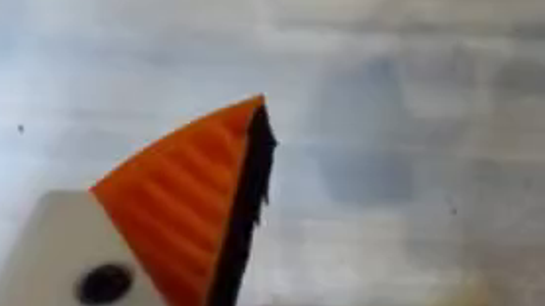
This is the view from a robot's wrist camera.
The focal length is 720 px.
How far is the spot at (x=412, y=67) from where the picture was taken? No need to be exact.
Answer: About 32cm.
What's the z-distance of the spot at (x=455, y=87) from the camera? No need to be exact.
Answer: About 32cm.
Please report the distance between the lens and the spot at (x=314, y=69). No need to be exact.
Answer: About 33cm.
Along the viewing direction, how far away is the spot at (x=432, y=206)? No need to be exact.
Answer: About 33cm.
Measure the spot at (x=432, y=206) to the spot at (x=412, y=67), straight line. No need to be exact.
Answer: About 7cm.
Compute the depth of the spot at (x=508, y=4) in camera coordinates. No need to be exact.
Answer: About 31cm.
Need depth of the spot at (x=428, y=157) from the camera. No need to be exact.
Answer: About 33cm.
